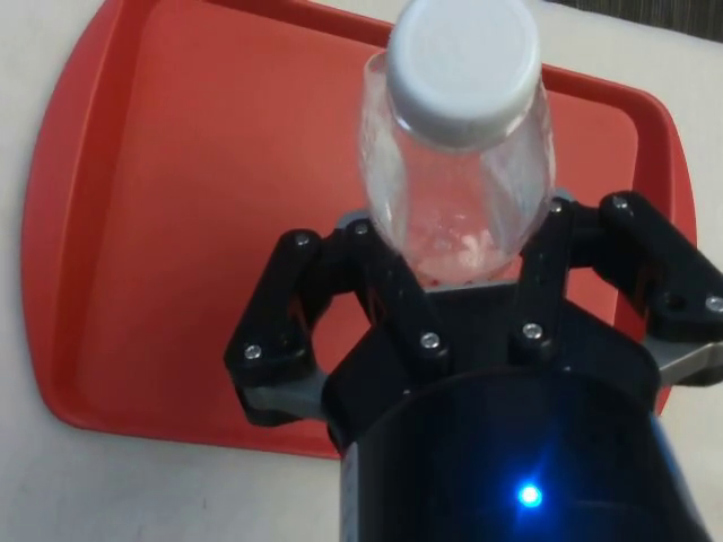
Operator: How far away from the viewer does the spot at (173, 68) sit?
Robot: It's about 401 millimetres away.
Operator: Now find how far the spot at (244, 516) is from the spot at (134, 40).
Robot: Roughly 279 millimetres in a straight line.
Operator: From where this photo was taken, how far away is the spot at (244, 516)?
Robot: Approximately 397 millimetres.
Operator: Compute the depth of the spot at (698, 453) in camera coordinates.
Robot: Roughly 463 millimetres from the viewpoint.
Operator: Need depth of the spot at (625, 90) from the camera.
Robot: Close to 450 millimetres.
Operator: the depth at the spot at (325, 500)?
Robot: It's roughly 408 millimetres from the lens.
